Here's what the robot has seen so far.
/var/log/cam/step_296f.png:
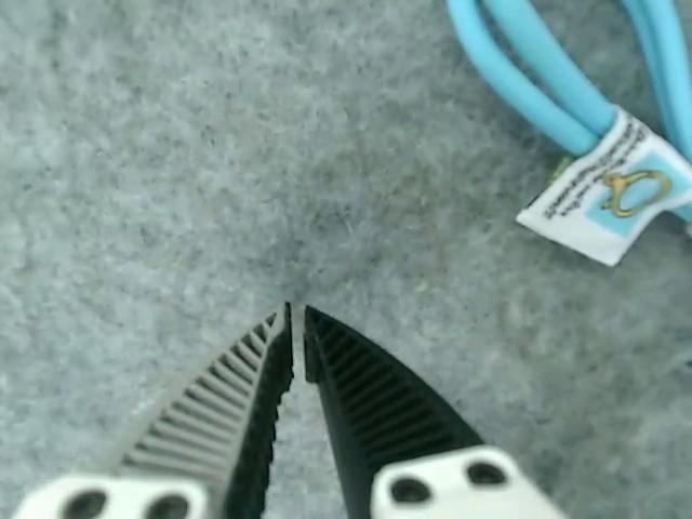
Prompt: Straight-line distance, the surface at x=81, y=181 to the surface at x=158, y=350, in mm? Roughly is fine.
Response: 51

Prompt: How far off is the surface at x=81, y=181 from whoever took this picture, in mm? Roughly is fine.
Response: 127

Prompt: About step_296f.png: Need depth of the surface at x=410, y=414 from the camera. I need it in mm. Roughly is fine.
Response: 99

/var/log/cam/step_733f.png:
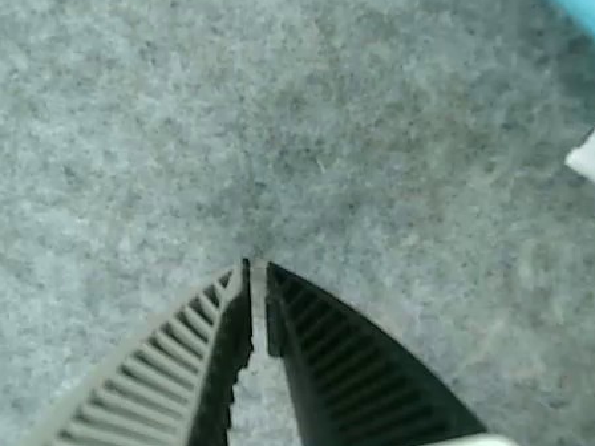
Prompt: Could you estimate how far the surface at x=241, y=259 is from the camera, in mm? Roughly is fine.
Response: 144

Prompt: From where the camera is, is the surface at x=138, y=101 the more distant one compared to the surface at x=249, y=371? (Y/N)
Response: N

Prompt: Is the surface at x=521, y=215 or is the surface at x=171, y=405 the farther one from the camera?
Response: surface at x=521, y=215

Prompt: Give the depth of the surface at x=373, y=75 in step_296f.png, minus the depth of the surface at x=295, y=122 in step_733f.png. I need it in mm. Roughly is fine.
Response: -27

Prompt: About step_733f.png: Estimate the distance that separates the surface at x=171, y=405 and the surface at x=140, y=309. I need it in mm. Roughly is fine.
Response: 52

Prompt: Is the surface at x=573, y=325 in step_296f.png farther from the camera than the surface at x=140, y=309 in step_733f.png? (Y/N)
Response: N

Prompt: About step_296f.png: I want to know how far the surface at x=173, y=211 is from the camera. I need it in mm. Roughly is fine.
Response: 130

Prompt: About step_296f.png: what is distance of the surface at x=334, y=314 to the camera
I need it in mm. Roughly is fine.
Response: 141

